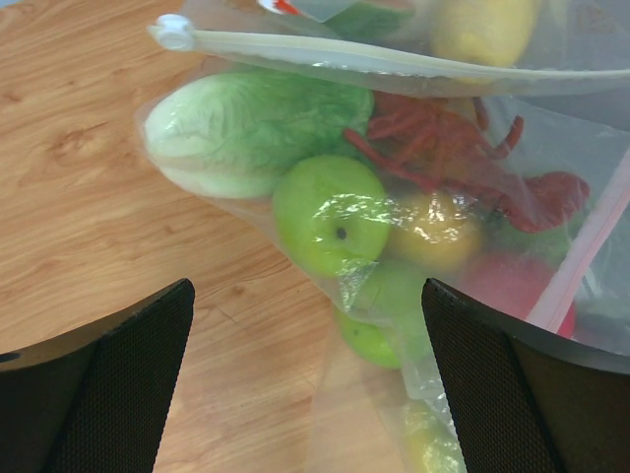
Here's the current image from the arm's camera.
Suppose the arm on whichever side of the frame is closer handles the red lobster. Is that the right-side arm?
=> Yes
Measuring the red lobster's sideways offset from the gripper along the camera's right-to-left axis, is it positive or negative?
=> Negative
